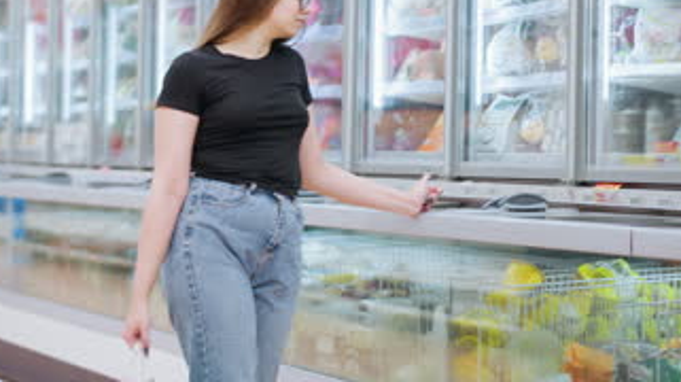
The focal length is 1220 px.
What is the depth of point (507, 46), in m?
3.71
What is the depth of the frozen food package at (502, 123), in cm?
369.1
